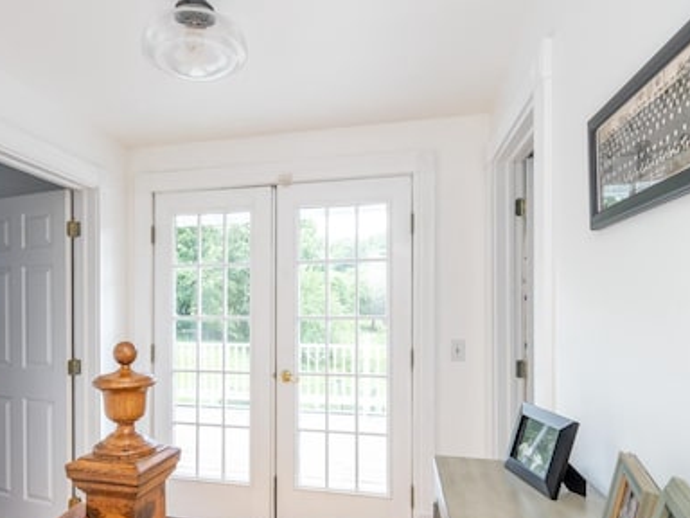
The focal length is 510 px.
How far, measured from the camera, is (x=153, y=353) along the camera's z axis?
9.40 feet

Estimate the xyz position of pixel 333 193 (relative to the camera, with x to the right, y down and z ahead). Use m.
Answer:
(-0.08, -0.35, 2.82)

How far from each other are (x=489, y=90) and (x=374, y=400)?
1600 mm

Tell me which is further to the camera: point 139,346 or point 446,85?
point 139,346

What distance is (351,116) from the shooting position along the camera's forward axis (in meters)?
2.67

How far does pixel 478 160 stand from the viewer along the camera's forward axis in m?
2.75

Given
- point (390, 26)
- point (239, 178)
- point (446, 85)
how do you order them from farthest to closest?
point (239, 178)
point (446, 85)
point (390, 26)

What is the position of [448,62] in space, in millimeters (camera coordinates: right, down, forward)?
(388, -776, 2176)

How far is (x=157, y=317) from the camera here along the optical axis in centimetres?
288

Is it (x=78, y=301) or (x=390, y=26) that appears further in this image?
(x=78, y=301)

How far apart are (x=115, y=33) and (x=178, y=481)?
2372 mm

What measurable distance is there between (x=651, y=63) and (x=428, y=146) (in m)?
1.82

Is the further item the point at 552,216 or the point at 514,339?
the point at 514,339

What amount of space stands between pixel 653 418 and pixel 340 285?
6.29 ft

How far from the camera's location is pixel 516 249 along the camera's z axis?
252 centimetres

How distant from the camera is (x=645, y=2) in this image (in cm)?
106

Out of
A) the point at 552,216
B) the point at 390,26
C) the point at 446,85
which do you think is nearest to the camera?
the point at 552,216

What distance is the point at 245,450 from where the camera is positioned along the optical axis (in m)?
2.78

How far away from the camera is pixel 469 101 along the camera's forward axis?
102 inches

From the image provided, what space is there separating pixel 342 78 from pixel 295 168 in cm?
71

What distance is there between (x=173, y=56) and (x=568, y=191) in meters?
1.18

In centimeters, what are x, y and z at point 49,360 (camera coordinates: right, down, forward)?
(-163, 56, 253)

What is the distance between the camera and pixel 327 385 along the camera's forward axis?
2751 mm
